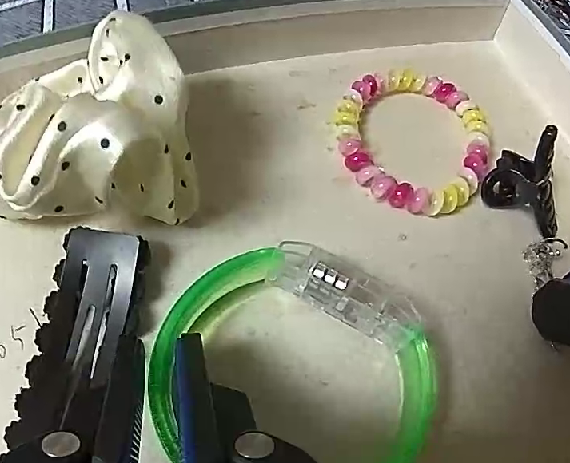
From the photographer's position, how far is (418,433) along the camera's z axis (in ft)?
0.42

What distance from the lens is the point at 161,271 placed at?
0.15 m

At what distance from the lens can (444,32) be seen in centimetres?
22.0

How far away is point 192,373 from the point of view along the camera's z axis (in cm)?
10.2

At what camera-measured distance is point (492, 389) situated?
14.1 centimetres

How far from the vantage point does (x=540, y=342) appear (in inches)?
5.96

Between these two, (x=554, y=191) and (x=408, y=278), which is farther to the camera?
(x=554, y=191)

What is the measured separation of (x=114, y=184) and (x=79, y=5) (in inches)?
6.31

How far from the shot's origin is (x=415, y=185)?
6.91 inches

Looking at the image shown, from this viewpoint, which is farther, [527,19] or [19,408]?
[527,19]

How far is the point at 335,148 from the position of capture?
18.0 centimetres

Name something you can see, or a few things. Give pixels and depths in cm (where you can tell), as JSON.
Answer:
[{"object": "green bangle", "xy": [316, 308]}, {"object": "cream tray", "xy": [316, 12], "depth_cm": 18.9}, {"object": "dotted cream scrunchie", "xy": [85, 131], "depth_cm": 10.9}, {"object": "black barrette", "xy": [88, 308], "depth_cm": 12.9}]

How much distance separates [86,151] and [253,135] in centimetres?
8.0

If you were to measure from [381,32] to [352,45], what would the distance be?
1.5 cm

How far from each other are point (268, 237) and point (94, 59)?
0.08 metres

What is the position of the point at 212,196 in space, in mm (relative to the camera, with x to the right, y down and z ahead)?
(-24, -12, 163)

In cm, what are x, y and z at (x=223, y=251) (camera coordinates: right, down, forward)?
(-1.9, 0.6, 15.3)

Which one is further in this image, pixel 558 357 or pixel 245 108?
pixel 245 108
